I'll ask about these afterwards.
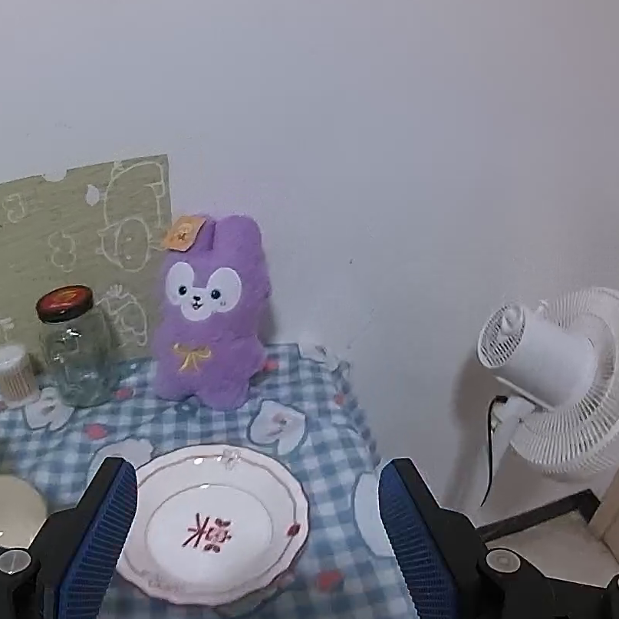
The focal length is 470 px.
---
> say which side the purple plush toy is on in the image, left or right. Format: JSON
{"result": "left"}
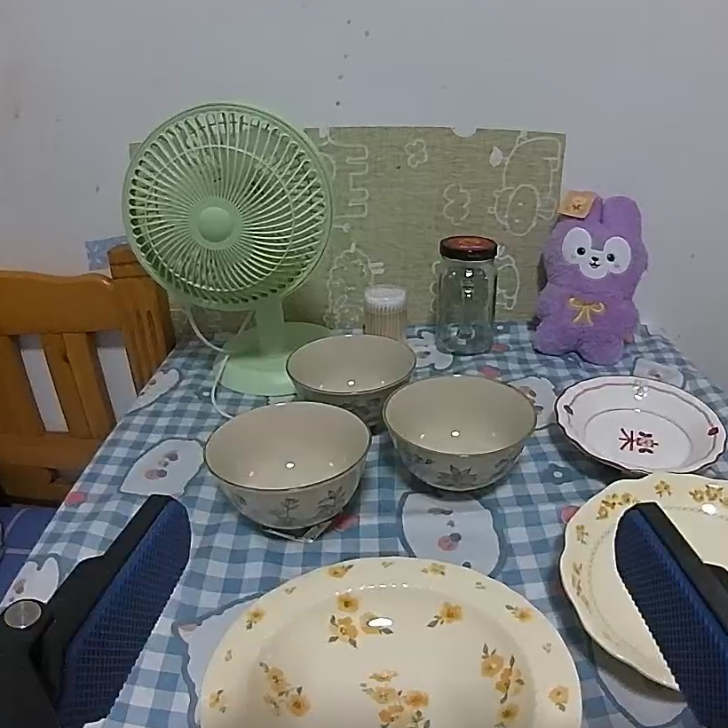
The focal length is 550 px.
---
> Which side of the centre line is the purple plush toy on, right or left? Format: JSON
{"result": "right"}
